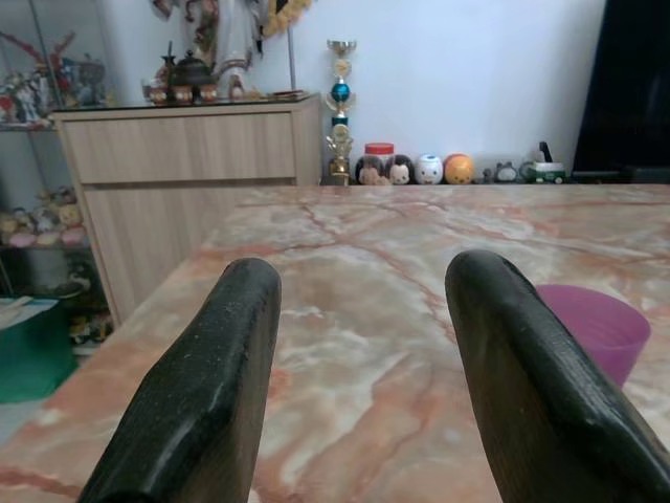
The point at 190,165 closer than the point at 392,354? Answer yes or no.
no

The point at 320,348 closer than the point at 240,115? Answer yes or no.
yes

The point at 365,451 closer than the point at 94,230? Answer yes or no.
yes

